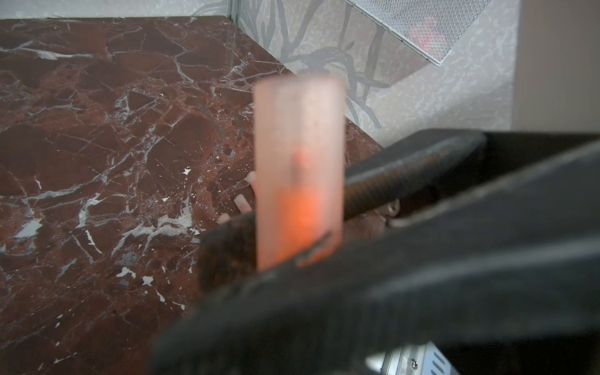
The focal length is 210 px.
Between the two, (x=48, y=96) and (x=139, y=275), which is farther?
(x=48, y=96)

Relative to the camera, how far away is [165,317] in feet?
0.699

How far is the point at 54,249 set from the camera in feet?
0.695

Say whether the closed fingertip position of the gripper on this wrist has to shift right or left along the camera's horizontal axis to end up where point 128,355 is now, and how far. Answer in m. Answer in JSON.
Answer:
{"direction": "left", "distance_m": 0.153}

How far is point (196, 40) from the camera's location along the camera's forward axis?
0.508m

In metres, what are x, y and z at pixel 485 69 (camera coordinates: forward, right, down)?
(0.423, 0.375, -0.219)

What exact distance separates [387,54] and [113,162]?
1.897ft

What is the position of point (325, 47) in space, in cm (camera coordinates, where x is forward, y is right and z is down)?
(58.2, 7.4, -35.8)

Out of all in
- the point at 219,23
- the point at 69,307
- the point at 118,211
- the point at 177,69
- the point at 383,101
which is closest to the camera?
the point at 69,307

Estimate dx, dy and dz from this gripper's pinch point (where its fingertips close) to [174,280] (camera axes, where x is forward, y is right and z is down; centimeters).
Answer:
(13.8, -13.7, 4.6)

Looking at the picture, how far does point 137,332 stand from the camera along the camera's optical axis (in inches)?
7.87

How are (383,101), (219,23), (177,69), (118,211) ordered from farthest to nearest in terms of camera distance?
(219,23)
(383,101)
(177,69)
(118,211)

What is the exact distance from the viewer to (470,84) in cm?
44.6

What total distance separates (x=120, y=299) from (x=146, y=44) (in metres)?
0.461

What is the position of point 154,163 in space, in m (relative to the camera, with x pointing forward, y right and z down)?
(0.298, -0.205, -0.030)

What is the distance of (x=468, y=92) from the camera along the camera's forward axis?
0.453m

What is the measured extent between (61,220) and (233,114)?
27.8cm

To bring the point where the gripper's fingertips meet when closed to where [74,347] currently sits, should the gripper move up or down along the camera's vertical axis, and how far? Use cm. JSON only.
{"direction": "down", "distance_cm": 7.9}

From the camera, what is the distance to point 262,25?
2.161 ft

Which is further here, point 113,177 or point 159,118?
point 159,118

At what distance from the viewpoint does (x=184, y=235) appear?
261 mm

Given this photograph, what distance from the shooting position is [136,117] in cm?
33.1

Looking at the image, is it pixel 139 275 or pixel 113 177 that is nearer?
pixel 139 275

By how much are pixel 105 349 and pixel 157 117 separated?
0.293m

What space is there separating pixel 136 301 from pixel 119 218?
0.307ft

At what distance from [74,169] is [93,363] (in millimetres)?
205

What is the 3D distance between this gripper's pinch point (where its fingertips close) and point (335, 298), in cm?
8.1
